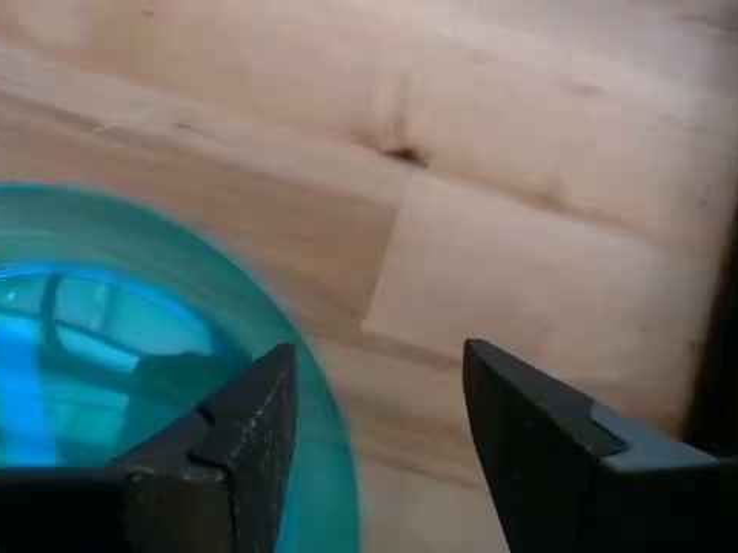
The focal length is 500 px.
From the end effector fingertips to the cyan plate at x=17, y=354 it is 3.6 inches.
